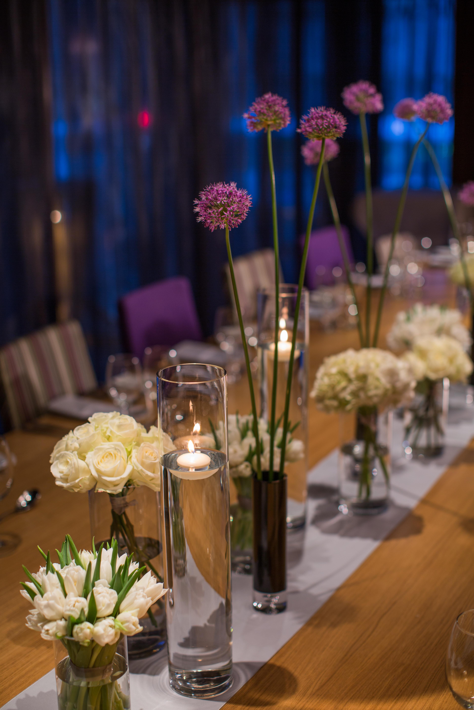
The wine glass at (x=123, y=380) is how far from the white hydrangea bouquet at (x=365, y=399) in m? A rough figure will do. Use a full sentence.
The Euclidean distance from the white hydrangea bouquet at (x=365, y=399) to the wine glass at (x=123, y=380) measures 0.6 meters.
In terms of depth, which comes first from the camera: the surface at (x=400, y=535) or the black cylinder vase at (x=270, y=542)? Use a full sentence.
Between the black cylinder vase at (x=270, y=542) and the surface at (x=400, y=535), the nearer to the camera turns out to be the black cylinder vase at (x=270, y=542).
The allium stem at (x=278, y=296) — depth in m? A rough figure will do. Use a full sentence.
In camera coordinates, the allium stem at (x=278, y=296) has a depth of 1.5 meters.
